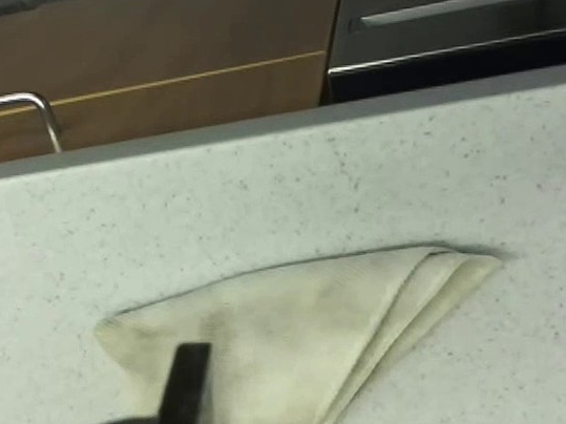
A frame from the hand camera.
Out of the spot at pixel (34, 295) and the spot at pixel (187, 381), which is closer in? the spot at pixel (187, 381)
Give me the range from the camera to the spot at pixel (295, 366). 0.419m
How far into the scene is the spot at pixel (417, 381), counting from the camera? 0.417m
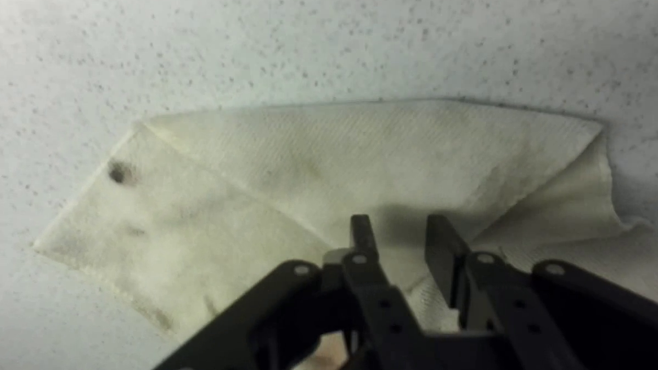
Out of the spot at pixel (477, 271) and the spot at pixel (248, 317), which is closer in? the spot at pixel (248, 317)
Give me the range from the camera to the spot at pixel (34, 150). 0.224m
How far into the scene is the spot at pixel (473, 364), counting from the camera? 0.087m
